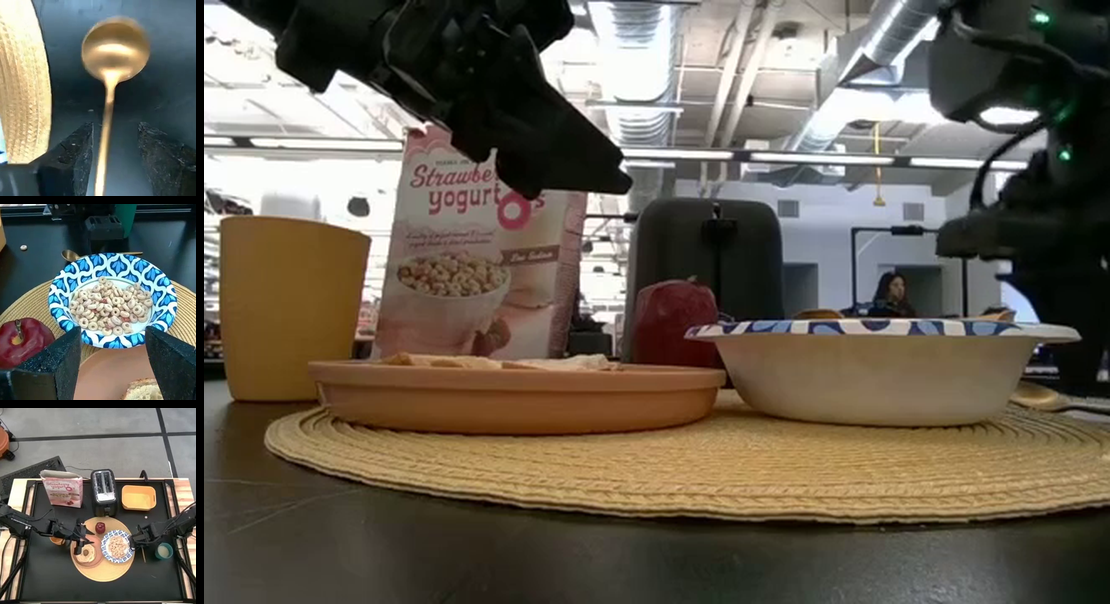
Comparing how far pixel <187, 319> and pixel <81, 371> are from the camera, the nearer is pixel <81, 371>.
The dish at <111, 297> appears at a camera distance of 28.5 cm.
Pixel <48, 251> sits 40.4 cm from the camera.
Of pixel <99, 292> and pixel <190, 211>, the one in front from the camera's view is pixel <99, 292>.
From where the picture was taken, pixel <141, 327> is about 25.8 cm away.
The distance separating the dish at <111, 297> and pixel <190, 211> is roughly 42.0 cm.
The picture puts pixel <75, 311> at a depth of 26.6 cm.
